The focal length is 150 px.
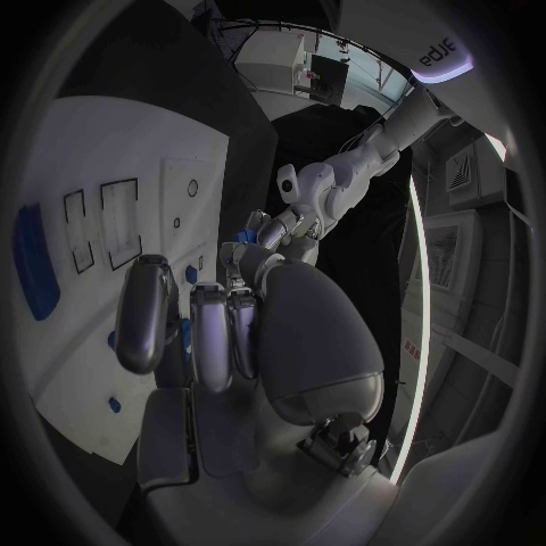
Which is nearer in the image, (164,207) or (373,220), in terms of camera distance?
(164,207)

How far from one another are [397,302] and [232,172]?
1.148m

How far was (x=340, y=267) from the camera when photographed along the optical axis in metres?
0.787

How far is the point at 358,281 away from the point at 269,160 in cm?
69.0

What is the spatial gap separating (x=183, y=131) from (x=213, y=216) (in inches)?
6.20

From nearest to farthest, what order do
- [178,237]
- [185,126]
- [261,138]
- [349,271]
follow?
[185,126] < [178,237] < [261,138] < [349,271]

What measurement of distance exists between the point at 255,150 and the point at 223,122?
0.636 feet

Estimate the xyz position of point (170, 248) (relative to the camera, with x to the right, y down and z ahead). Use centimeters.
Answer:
(-14.9, -2.9, 20.1)

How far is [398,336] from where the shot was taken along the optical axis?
77.6 centimetres

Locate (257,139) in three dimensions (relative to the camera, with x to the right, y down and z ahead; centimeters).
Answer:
(-3.3, -30.8, 37.9)

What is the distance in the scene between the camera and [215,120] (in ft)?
0.647

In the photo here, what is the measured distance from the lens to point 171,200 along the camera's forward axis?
17.6 centimetres

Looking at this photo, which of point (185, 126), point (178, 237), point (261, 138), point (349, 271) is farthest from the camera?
point (349, 271)

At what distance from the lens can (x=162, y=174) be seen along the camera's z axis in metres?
0.147

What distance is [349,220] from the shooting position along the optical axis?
33.99 inches

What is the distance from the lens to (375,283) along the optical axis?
2.645 feet

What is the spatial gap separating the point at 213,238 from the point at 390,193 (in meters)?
1.367

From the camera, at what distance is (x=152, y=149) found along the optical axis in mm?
121

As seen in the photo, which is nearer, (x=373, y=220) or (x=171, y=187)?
(x=171, y=187)

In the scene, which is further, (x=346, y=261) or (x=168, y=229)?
(x=346, y=261)

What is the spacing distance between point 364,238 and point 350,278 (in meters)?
0.259

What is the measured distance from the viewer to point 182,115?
0.451 feet

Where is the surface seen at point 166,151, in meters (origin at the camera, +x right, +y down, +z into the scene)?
(-0.125, -0.118, 0.140)
